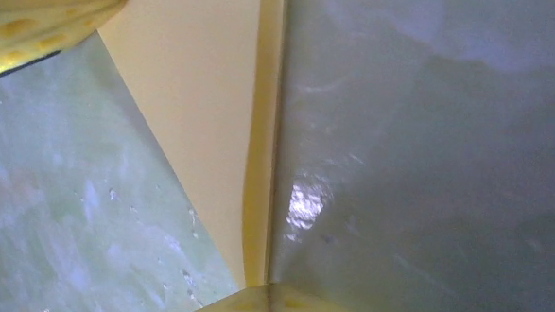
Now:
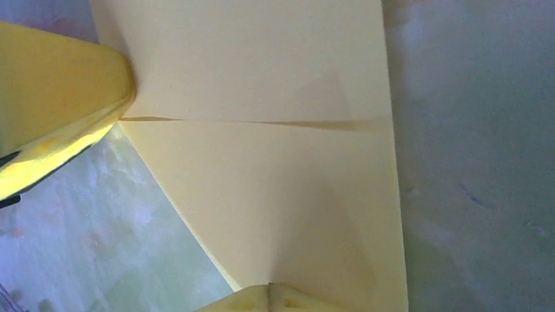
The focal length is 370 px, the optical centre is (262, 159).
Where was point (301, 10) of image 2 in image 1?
out of view
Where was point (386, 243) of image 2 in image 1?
out of view
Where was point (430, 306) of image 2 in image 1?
[299, 44]
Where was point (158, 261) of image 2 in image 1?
[66, 97]
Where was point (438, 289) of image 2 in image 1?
[306, 24]
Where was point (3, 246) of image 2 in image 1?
out of view
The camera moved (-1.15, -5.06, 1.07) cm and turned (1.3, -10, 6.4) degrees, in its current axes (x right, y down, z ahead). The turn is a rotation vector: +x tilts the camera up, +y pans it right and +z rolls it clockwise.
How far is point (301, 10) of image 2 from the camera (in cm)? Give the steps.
Match in image 1: out of view, so can't triangulate
Depth ≈ 6.7 cm
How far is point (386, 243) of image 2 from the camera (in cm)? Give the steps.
Match in image 1: out of view, so can't triangulate
Depth ≈ 6.8 cm
